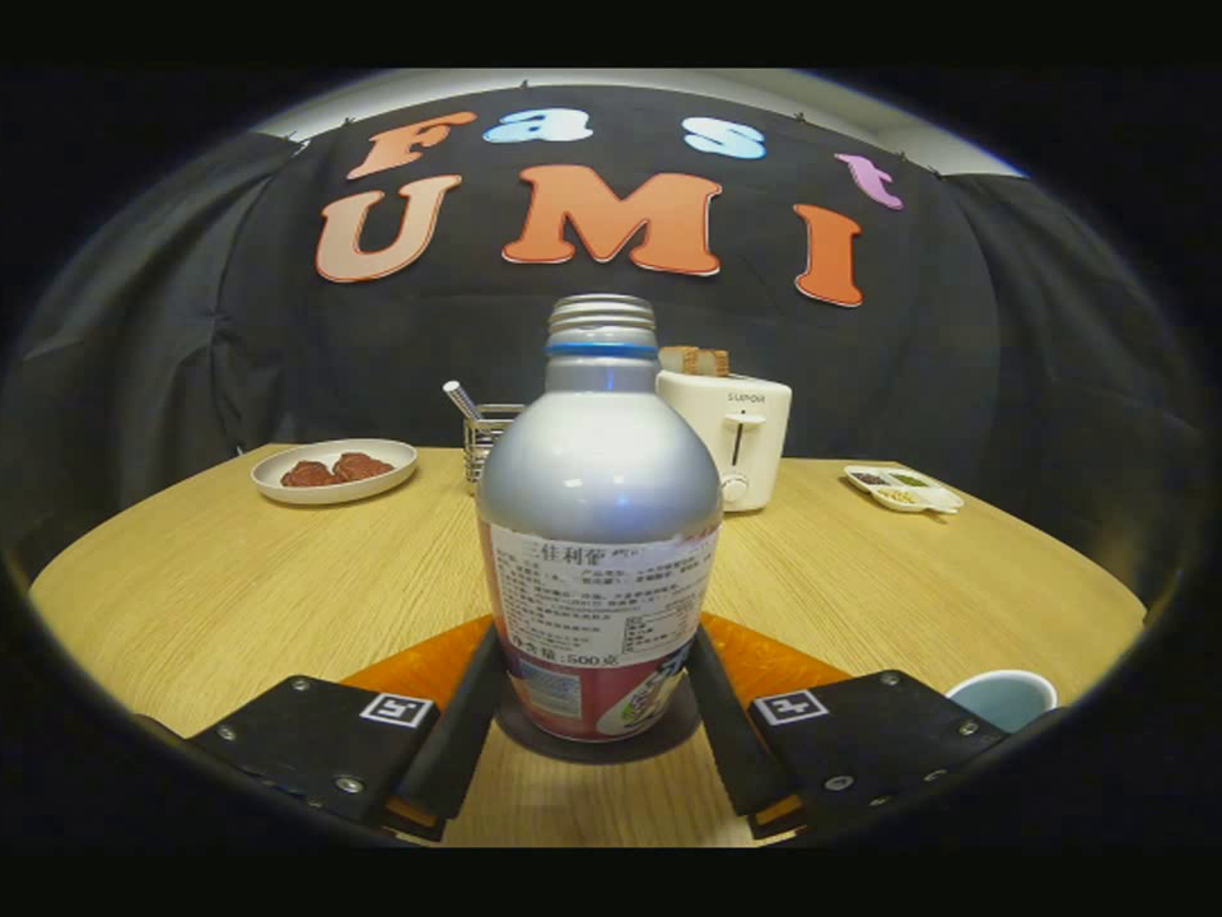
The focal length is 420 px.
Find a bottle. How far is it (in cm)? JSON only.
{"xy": [600, 535], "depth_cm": 9.4}
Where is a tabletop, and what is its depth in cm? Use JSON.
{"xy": [243, 587], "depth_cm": 23.0}
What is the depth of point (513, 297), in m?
0.693
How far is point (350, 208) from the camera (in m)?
0.603
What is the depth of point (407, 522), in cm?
37.5
